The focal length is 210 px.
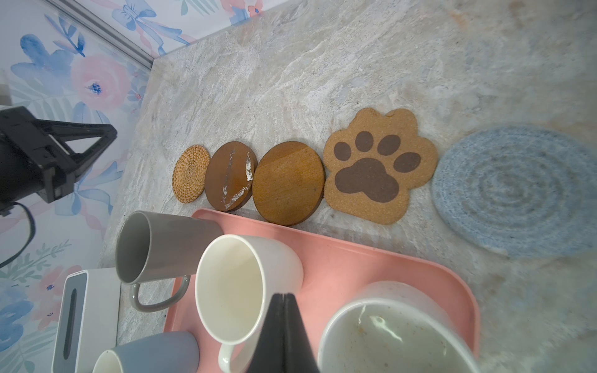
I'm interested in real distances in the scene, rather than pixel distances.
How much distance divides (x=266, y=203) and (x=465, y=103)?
24.3cm

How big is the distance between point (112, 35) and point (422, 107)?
0.757 m

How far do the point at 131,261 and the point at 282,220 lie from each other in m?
0.200

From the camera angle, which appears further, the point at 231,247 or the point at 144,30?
the point at 144,30

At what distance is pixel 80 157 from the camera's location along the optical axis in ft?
0.838

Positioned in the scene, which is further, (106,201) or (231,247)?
(106,201)

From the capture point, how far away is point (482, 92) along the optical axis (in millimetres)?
201

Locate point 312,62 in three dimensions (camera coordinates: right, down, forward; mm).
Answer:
(45, -172, 312)

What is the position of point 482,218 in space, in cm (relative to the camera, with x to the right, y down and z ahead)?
(17.2, 2.6, 17.9)

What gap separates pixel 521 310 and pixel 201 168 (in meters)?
0.423

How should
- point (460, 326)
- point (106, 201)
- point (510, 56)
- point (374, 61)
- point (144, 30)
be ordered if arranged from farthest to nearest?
point (106, 201)
point (144, 30)
point (374, 61)
point (510, 56)
point (460, 326)

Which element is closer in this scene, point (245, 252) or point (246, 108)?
point (245, 252)

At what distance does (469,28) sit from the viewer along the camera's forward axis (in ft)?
0.712

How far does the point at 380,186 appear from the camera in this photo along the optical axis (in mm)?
225

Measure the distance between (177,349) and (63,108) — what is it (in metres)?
0.607

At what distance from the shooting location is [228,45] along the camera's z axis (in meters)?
0.432

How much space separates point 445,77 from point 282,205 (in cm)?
22.4

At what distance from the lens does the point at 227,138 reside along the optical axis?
1.236 feet

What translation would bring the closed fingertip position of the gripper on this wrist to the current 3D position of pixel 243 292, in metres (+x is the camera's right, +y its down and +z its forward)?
(-0.042, 0.060, 0.137)

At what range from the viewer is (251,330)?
0.160m

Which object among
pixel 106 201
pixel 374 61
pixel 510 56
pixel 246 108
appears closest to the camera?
pixel 510 56

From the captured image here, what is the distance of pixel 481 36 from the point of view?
0.690 ft

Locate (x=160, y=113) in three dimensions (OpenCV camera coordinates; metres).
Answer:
(-0.303, -0.170, 0.523)

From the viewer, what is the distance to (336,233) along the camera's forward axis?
0.246m

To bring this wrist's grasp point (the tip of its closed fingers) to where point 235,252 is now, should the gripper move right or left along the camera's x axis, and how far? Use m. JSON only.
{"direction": "left", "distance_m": 0.050}

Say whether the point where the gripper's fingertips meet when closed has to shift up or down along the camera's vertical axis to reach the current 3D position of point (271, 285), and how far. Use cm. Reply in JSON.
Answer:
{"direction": "down", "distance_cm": 2.4}

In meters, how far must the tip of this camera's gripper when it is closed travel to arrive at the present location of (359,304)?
0.066
